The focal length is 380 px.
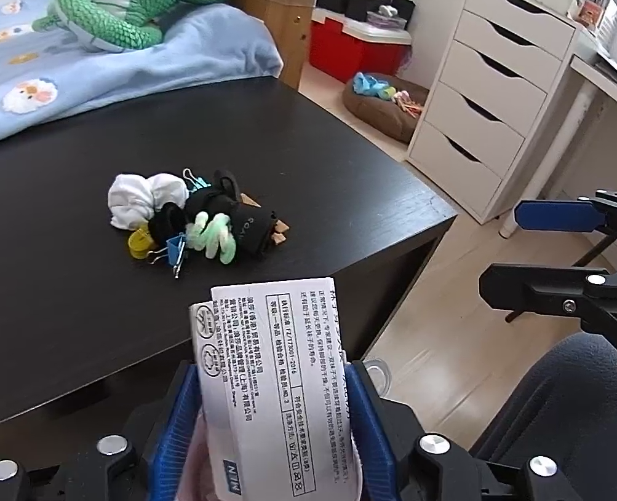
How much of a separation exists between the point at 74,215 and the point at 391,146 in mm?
1180

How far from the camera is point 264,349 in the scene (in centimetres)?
8.7

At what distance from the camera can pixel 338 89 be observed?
159.1 cm

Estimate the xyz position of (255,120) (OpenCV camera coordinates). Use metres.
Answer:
(-0.065, -0.169, 0.468)

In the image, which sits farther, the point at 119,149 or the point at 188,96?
the point at 188,96

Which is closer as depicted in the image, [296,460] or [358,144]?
[296,460]

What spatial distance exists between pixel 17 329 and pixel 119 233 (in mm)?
120

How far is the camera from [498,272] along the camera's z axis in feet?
0.439

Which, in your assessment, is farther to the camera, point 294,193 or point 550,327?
point 550,327

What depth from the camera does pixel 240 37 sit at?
0.546 meters

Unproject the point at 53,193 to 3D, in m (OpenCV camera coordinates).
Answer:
(-0.250, -0.061, 0.311)

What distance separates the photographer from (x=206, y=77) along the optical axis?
525 mm

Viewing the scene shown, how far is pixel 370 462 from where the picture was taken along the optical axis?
0.079 metres

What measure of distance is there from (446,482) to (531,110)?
104.7cm

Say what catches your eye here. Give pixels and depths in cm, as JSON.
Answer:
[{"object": "white printed paper package", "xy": [282, 399], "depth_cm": 8.6}]

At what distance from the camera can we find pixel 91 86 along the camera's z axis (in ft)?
1.378

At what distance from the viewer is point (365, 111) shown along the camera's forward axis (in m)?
1.369

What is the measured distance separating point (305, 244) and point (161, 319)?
5.42 inches
